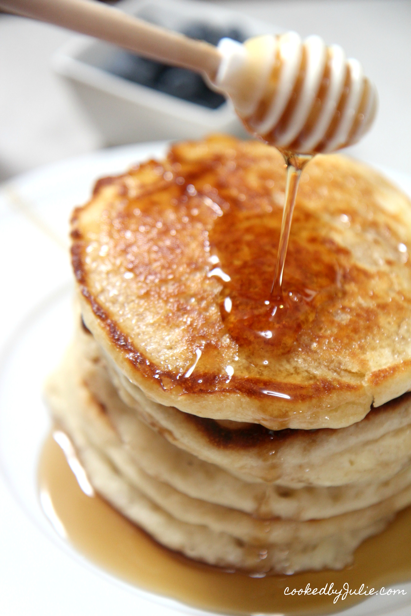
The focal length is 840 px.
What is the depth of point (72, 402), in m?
0.29
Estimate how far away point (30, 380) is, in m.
0.31
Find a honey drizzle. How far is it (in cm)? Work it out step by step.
Location: (287, 213)
Endpoints: (276, 298), (297, 154)
Size in the image = √((297 - 276)² + (298 - 154)²) = 146 px
Actual size ≈ 4.2 cm
Distance from the camera = focal length · actual size / size in the image = 840 · 4.2 / 146 = 24.2 cm
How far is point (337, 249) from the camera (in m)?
0.27
